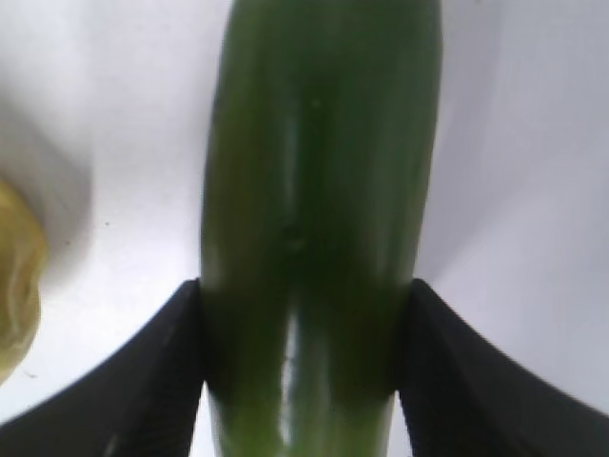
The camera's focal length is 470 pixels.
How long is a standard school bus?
A full-size school bus is usually around 11 to 12 metres long.
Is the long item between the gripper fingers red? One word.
Green
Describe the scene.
A long, dark green object that looks like a cucumber or zucchini lies on a pale surface, between two black gripper fingers. Part of a rounded yellowish object shows at the left edge. The picture is somewhat blurry.
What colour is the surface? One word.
White
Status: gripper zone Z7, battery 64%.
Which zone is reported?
Zone Z7
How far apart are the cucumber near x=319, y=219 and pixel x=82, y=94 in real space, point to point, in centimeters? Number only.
7.5
